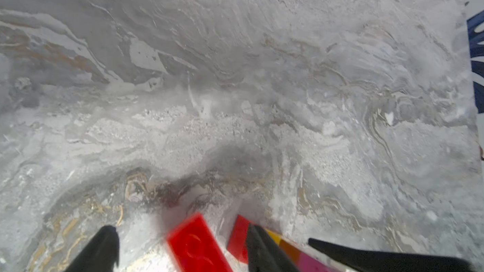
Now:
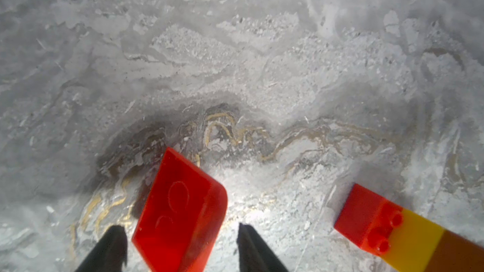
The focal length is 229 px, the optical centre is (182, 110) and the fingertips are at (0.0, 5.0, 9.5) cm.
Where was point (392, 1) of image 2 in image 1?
[245, 95]
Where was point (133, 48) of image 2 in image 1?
[73, 135]
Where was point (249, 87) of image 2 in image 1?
[156, 155]
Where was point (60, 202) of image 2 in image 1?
[11, 253]
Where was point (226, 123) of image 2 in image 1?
[141, 181]
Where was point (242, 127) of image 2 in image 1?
[153, 182]
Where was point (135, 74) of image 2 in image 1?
[75, 152]
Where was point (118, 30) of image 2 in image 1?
[63, 124]
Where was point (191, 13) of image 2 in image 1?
[114, 110]
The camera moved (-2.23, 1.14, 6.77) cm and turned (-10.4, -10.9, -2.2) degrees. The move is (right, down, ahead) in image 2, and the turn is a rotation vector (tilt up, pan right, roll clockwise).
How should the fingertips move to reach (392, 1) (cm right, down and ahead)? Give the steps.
Match in image 1: (245, 95)
Lens distortion: small
Corrected for the turn = (245, 95) rotated by (10.4, 10.9, 2.2) degrees = (299, 53)
Parallax in x = 299 - 392 = -93 px
Pixels from centre = 299 - 182 = 117 px
Depth = (focal length · move right - pixels from centre · move ahead) / parallax = (229 · (-2.23) - 117 · 6.77) / (-93) = (-510.67 - 792.09) / (-93) = -1302.76 / (-93) = 14.0 cm
Right of the camera ≈ 12.9 cm
Down from the camera ≈ -6.2 cm
From the fingertips = (right, down, depth) - fingertips = (12.9, -6.2, 14.0) - (0.0, 5.0, 9.5) = (12.9, -11.2, 4.5) cm
If I closed now, would that point be between the fingertips? no
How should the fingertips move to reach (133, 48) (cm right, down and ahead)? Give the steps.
Match in image 1: (73, 135)
Lens distortion: small, but non-square pixels can throw off triangulation
Estimated depth ≈ 11.0 cm
Right of the camera ≈ -2.4 cm
Down from the camera ≈ -2.8 cm
From the fingertips = (right, down, depth) - fingertips = (-2.4, -2.8, 11.0) - (0.0, 5.0, 9.5) = (-2.4, -7.8, 1.5) cm
If I closed now, would that point be between the fingertips? no
